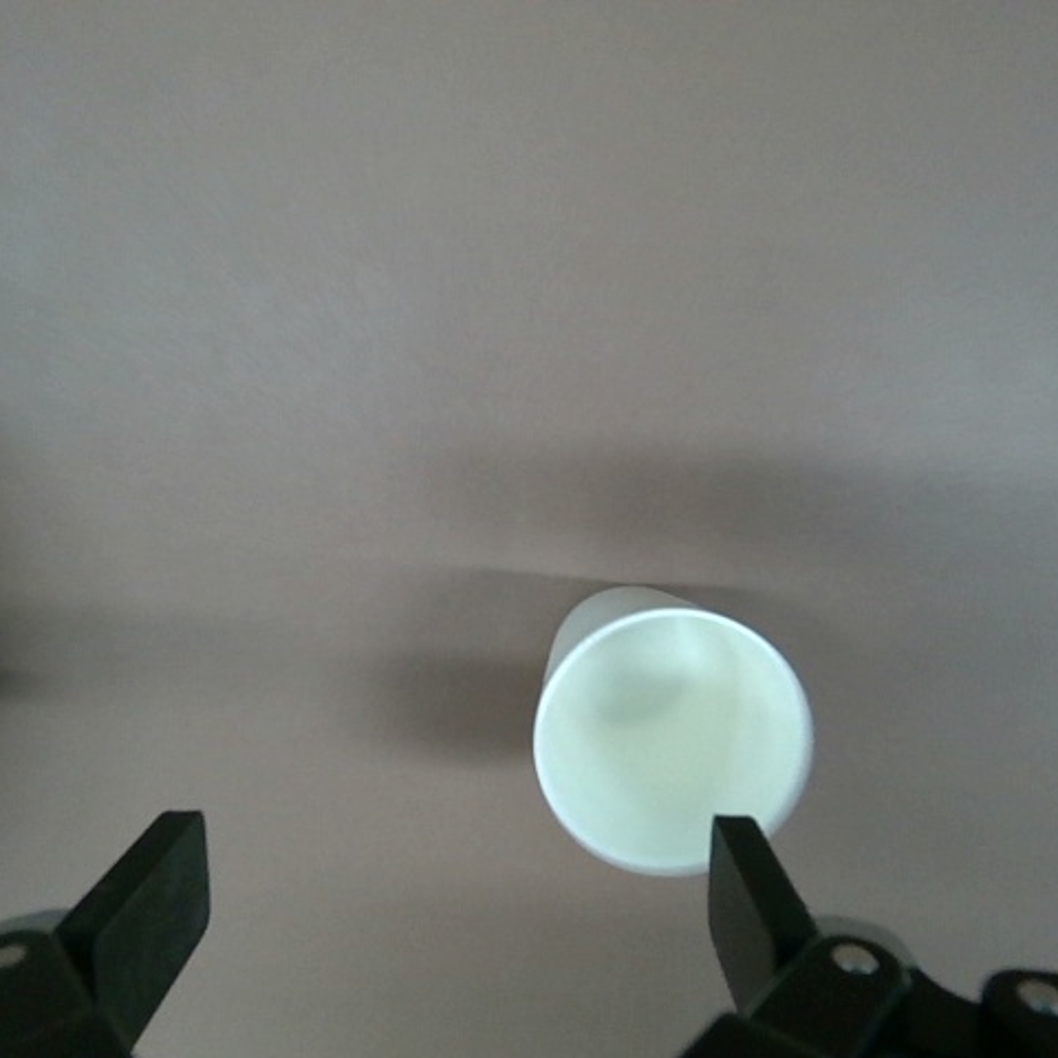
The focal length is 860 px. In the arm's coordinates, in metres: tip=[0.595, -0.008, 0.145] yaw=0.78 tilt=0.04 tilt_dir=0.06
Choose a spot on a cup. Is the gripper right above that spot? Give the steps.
Cup: at (673, 726)
Where the gripper would land: (473, 659)
Gap right in the image ≈ 0.072 m
Gap up in the image ≈ -0.024 m
Image right, in the arm's axes = (cos(yaw), sin(yaw)) = (cos(0.78), sin(0.78)) = (0.711, 0.703)
Image up, in the arm's axes = (-sin(yaw), cos(yaw)) = (-0.703, 0.711)
Move = gap right × image right + gap up × image up = 0.072 × (0.711, 0.703) + (-0.024) × (-0.703, 0.711) = (0.068, 0.034) m
New position = tip + move = (0.595, -0.008) + (0.068, 0.034) = (0.663, 0.026) m
Length of the move = √(0.068² + 0.034²) = 0.076 m
Lined up (within 0.02 m)? 0.076 ≥ 0.02, so no
